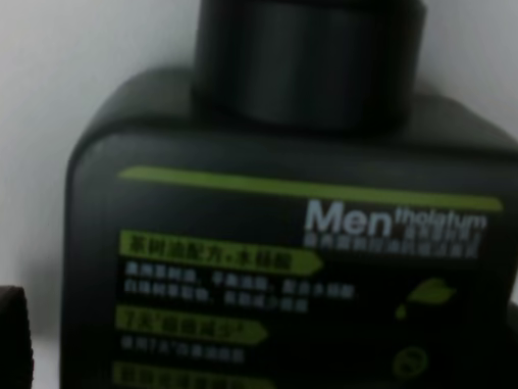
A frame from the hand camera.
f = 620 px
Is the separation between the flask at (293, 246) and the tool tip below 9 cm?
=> Yes.
